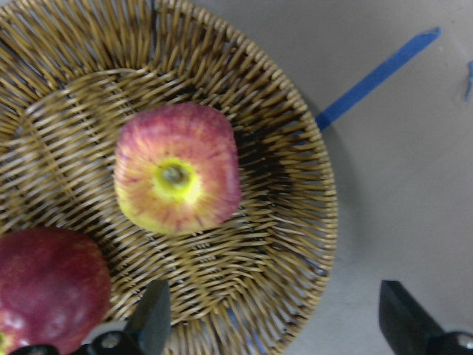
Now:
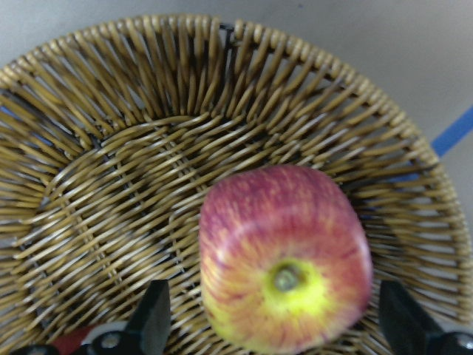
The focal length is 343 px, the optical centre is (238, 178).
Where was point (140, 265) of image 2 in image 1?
[90, 186]
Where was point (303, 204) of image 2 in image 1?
[181, 118]
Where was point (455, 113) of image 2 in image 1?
[348, 83]
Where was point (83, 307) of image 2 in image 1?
[45, 218]
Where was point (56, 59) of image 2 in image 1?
[27, 11]
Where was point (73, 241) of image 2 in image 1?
[39, 163]
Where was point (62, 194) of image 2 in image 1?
[32, 124]
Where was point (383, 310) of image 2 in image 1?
on the gripper
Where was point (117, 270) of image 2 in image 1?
[72, 189]
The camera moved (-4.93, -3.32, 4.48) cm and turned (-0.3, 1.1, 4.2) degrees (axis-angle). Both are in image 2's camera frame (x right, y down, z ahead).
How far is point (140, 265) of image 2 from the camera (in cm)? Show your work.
Same point in image 1: (90, 186)
Lens distortion: small
With the camera's turn undone = (90, 186) rotated by (0.3, -1.1, -4.2) degrees = (83, 195)
Shift in y = 195 − 265 = -70 px
Pixels from centre = 195 − 178 = 17 px
Depth = (focal length × move down − pixels from centre × move ahead) / shift = (343 × (-3.32) − 17 × 4.48) / (-70) = (-1138.76 − 76.16) / (-70) = -1214.92 / (-70) = 17.4 cm
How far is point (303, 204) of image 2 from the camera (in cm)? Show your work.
Same point in image 1: (181, 118)
Lens distortion: small
With the camera's turn undone = (181, 118) rotated by (0.3, -1.1, -4.2) degrees = (170, 121)
Shift in x = 170 − 303 = -133 px
Pixels from centre = 170 − 238 = -68 px
Depth = (focal length × move right − pixels from centre × move ahead) / shift = (343 × (-4.93) − (-68) × 4.48) / (-133) = (-1690.99 − (-304.64)) / (-133) = -1386.35 / (-133) = 10.4 cm
